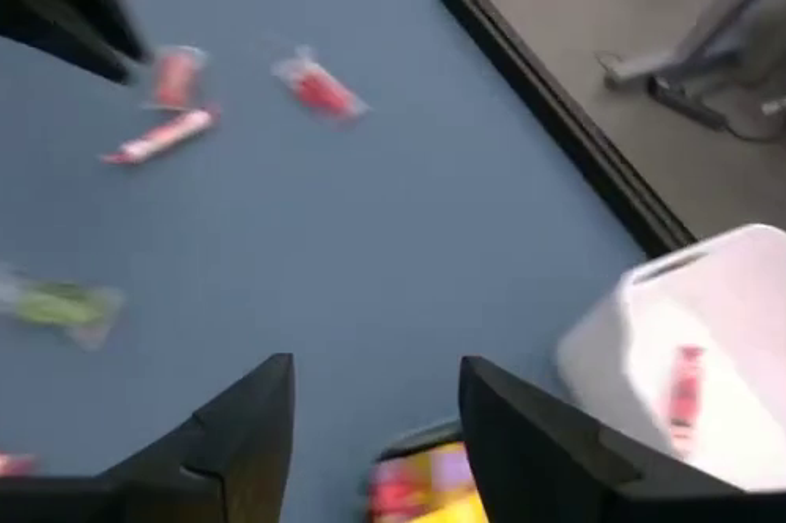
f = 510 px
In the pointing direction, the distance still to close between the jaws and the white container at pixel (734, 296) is 210 millimetres.
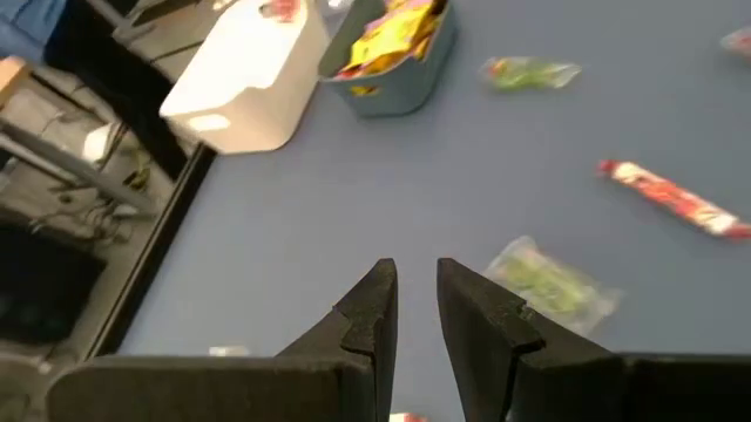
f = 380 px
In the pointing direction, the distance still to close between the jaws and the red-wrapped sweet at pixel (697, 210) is 96 millimetres.
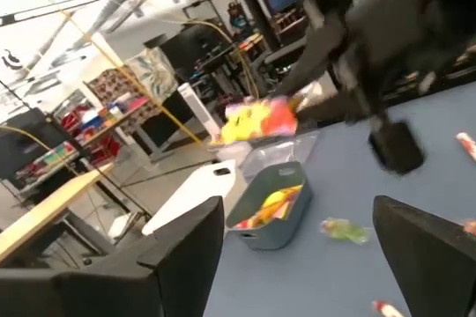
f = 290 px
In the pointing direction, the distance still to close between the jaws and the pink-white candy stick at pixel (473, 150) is 261 millimetres.
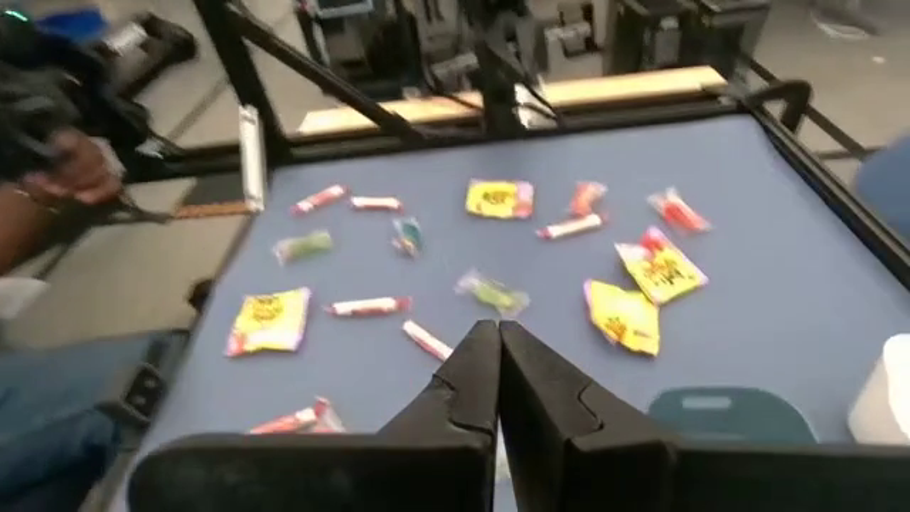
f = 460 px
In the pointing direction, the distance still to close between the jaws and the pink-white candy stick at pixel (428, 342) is 294 millimetres.
